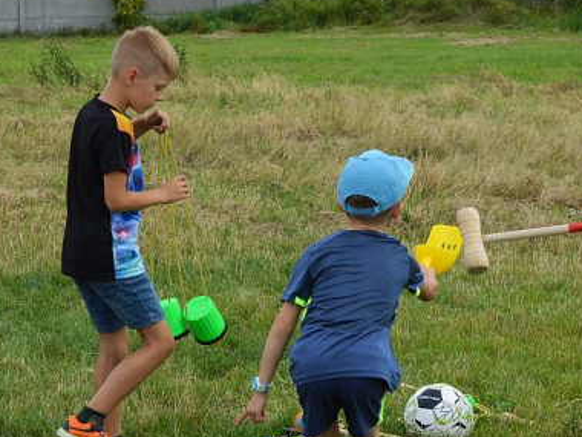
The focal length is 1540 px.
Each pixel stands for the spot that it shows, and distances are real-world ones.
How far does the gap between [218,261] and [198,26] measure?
2183 centimetres

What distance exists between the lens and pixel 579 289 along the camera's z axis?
7.88 meters

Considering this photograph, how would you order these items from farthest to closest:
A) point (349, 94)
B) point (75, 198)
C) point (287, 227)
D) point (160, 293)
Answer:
point (349, 94) > point (287, 227) > point (160, 293) > point (75, 198)

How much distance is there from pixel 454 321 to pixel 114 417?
7.50ft

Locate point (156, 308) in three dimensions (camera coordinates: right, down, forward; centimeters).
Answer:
(-47, 32, 543)

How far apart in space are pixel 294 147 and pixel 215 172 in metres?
0.88

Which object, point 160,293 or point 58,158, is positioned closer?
point 160,293

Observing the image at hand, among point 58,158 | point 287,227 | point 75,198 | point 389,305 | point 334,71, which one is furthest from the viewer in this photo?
point 334,71

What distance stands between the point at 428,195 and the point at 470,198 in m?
0.28

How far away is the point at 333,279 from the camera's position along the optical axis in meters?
4.47

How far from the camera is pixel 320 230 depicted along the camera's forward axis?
932 centimetres

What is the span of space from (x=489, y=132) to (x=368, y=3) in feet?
61.3

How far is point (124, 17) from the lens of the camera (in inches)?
1204

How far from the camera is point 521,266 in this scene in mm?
8419

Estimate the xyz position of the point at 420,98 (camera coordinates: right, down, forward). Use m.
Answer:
(1.22, -1.13, 14.71)

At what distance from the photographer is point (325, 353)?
4361 millimetres

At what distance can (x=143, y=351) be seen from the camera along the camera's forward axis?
5.37m

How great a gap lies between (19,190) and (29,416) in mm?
4905

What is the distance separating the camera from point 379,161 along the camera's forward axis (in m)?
4.46

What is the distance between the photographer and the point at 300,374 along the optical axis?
4.38 meters

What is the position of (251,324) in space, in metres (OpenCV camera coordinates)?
(-0.18, 0.49, 7.19)

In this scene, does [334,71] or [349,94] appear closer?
[349,94]

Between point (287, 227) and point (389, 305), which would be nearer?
point (389, 305)
